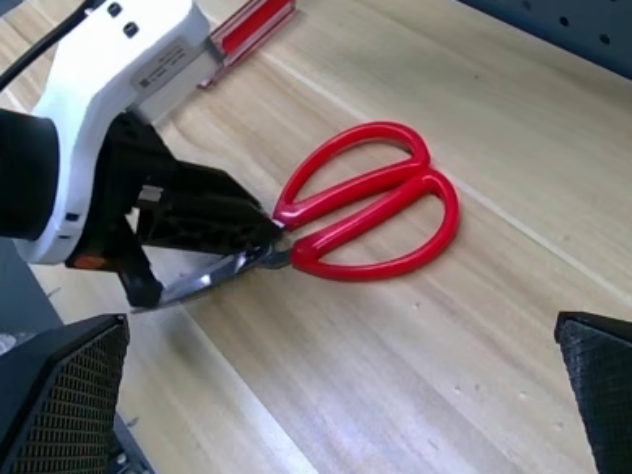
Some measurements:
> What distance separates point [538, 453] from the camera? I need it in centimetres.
24.4 centimetres
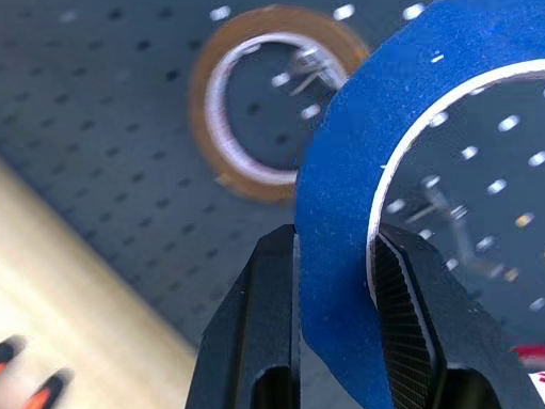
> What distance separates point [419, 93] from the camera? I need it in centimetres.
9.3 centimetres
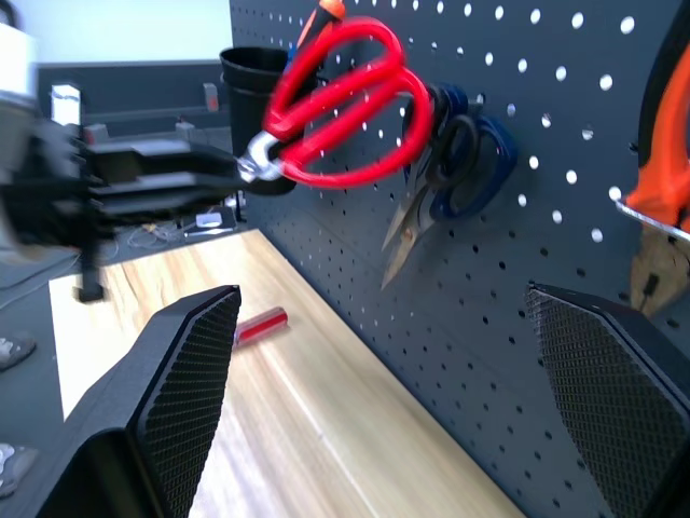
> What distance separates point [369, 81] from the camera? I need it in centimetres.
24.1 centimetres
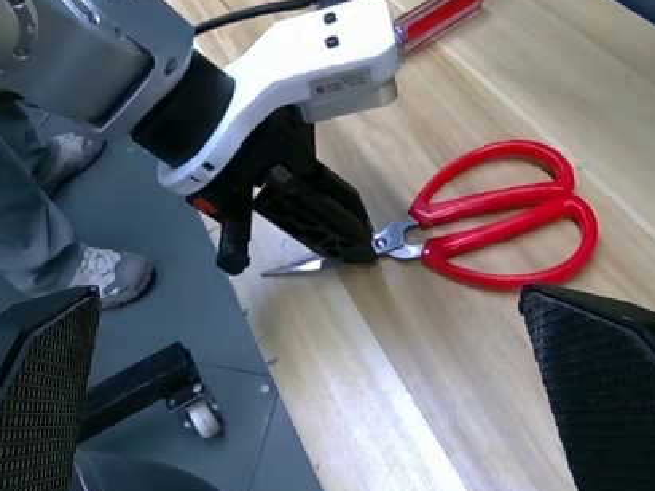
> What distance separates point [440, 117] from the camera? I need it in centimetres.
39.9 centimetres
